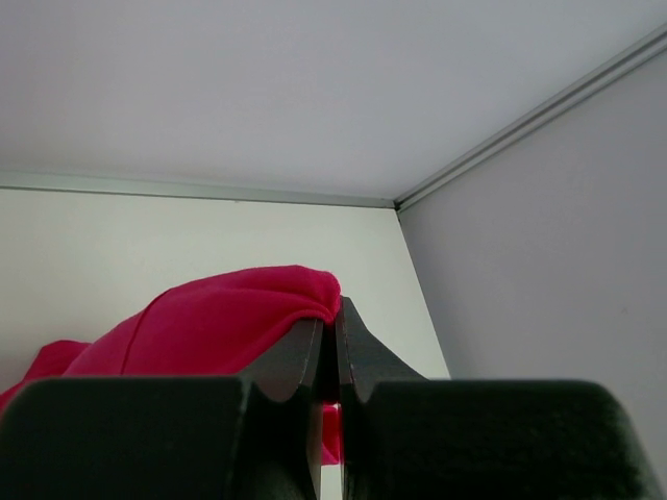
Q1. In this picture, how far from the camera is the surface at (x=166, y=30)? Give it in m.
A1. 0.379 m

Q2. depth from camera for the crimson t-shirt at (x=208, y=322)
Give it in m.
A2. 0.156 m

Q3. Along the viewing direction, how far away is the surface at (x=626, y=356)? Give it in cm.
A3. 67.4 cm

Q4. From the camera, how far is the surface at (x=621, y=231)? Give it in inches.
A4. 26.5 in

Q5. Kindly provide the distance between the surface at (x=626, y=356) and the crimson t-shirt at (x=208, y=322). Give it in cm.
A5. 75.7 cm

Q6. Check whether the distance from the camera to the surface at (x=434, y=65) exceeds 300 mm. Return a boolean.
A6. True

